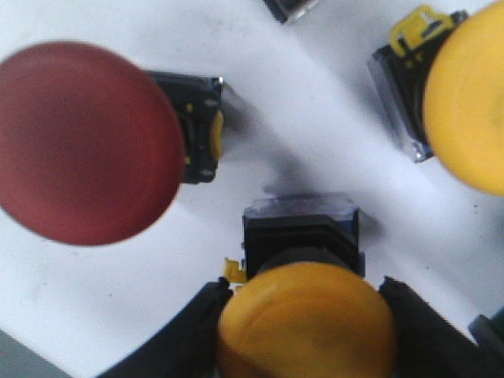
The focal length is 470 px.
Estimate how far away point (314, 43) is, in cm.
15.3
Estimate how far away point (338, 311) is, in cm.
9.5
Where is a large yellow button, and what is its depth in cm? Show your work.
Pixel: (307, 345)
Edge pixels: (218, 346), (395, 346)
Apparent size = 395 - 218 = 177 px
Real size: about 3.8 cm
Depth = focal length * real size / apparent size = 470 * 3.8 / 177 = 10.1 cm
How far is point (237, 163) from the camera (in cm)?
16.3
